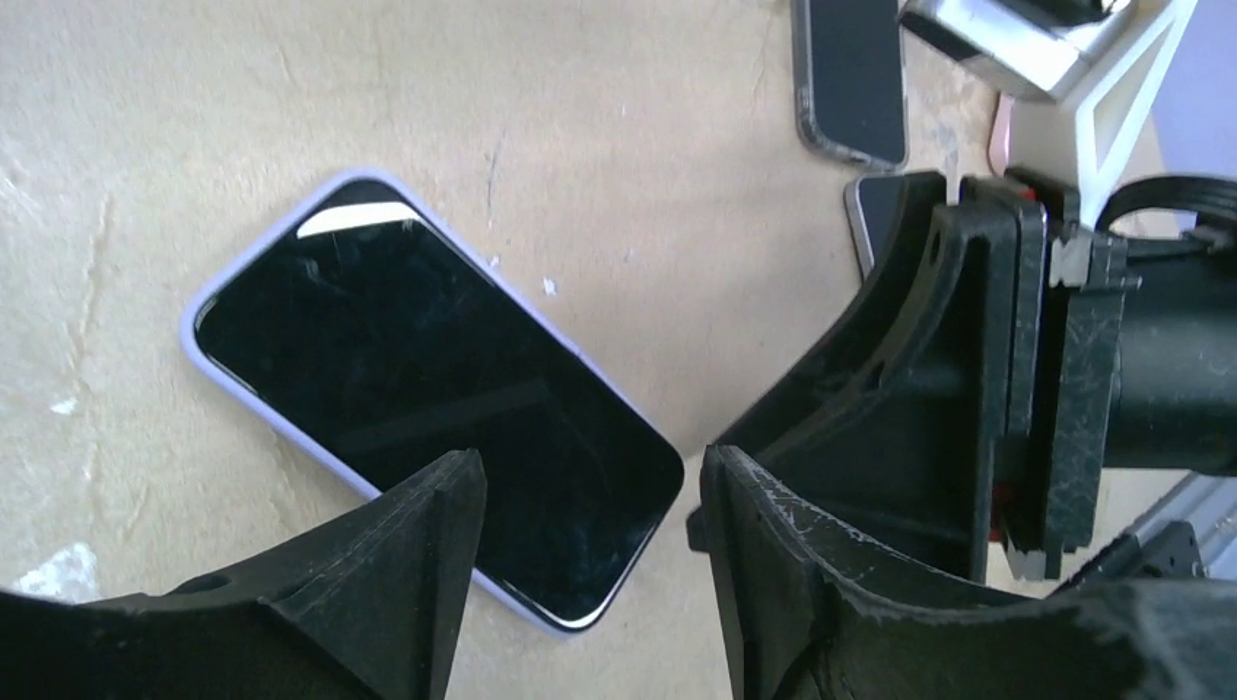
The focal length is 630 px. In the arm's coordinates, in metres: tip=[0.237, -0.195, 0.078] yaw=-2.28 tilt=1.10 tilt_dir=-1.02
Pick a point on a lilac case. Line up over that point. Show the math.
Lilac case: pixel (362, 174)
Spot straight below the gripper: (512, 464)
Error right in the image ≈ -0.050 m
Error up in the image ≈ 0.084 m
Image right, in the arm's axes = (cos(yaw), sin(yaw)) = (cos(-2.28), sin(-2.28)) = (-0.651, -0.759)
Image up, in the arm's axes = (-sin(yaw), cos(yaw)) = (0.759, -0.651)
Move = error right × image right + error up × image up = -0.050 × (-0.651, -0.759) + 0.084 × (0.759, -0.651) = (0.096, -0.017) m
New position = tip + move = (0.237, -0.195) + (0.096, -0.017) = (0.333, -0.212) m
Distance to move = √(0.096² + (-0.017)²) = 0.097 m
Lined up before moving (within 0.02 m)? 0.097 ≥ 0.02, so no
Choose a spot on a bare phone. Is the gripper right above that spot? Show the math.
Bare phone: pixel (848, 35)
Spot straight below the gripper: (512, 464)
Error right in the image ≈ 0.167 m
Error up in the image ≈ 0.214 m
Image right, in the arm's axes = (cos(yaw), sin(yaw)) = (cos(-2.28), sin(-2.28)) = (-0.651, -0.759)
Image up, in the arm's axes = (-sin(yaw), cos(yaw)) = (0.759, -0.651)
Move = error right × image right + error up × image up = 0.167 × (-0.651, -0.759) + 0.214 × (0.759, -0.651) = (0.054, -0.266) m
New position = tip + move = (0.237, -0.195) + (0.054, -0.266) = (0.291, -0.461) m
Distance to move = √(0.054² + (-0.266)²) = 0.271 m
Lined up (within 0.02 m)? 0.271 ≥ 0.02, so no
